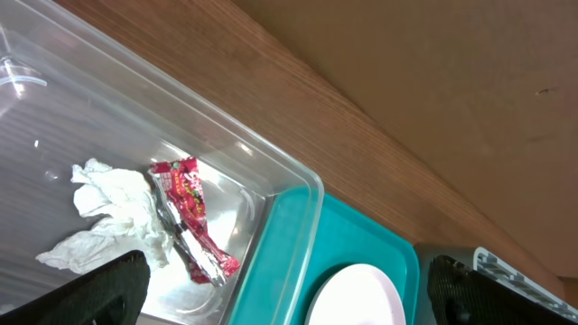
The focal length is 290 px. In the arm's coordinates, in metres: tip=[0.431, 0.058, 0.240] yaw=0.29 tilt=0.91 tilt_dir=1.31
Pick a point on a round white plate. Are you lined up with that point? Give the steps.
Round white plate: at (356, 301)
Going straight down, the gripper lands at: (154, 252)
Offset right in the picture ≈ 0.277 m
Offset up in the picture ≈ -0.066 m
Picture right, in the arm's axes = (cos(yaw), sin(yaw)) = (cos(0.29), sin(0.29)) = (0.958, 0.286)
Picture up, in the arm's axes = (-sin(yaw), cos(yaw)) = (-0.286, 0.958)
Move = offset right × picture right + offset up × picture up = 0.277 × (0.958, 0.286) + (-0.066) × (-0.286, 0.958) = (0.284, 0.016) m
Target = tip + move = (0.431, 0.058) + (0.284, 0.016) = (0.715, 0.074) m
Length of the move = √(0.284² + 0.016²) = 0.284 m
Lined up (within 0.02 m)? 0.284 ≥ 0.02, so no
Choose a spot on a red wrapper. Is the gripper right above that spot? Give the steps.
Red wrapper: at (177, 171)
Going straight down, the gripper lands at: (154, 252)
Offset right in the picture ≈ 0.010 m
Offset up in the picture ≈ 0.078 m
Picture right, in the arm's axes = (cos(yaw), sin(yaw)) = (cos(0.29), sin(0.29)) = (0.958, 0.286)
Picture up, in the arm's axes = (-sin(yaw), cos(yaw)) = (-0.286, 0.958)
Move = offset right × picture right + offset up × picture up = 0.010 × (0.958, 0.286) + 0.078 × (-0.286, 0.958) = (-0.013, 0.078) m
Target = tip + move = (0.431, 0.058) + (-0.013, 0.078) = (0.418, 0.136) m
Length of the move = √((-0.013)² + 0.078²) = 0.079 m
Lined up (within 0.02 m)? 0.079 ≥ 0.02, so no
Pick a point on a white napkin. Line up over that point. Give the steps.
White napkin: at (113, 194)
Going straight down, the gripper lands at: (154, 252)
Offset right in the picture ≈ -0.042 m
Offset up in the picture ≈ 0.051 m
Picture right, in the arm's axes = (cos(yaw), sin(yaw)) = (cos(0.29), sin(0.29)) = (0.958, 0.286)
Picture up, in the arm's axes = (-sin(yaw), cos(yaw)) = (-0.286, 0.958)
Move = offset right × picture right + offset up × picture up = -0.042 × (0.958, 0.286) + 0.051 × (-0.286, 0.958) = (-0.055, 0.037) m
Target = tip + move = (0.431, 0.058) + (-0.055, 0.037) = (0.376, 0.095) m
Length of the move = √((-0.055)² + 0.037²) = 0.066 m
Lined up before moving (within 0.02 m)? 0.066 ≥ 0.02, so no
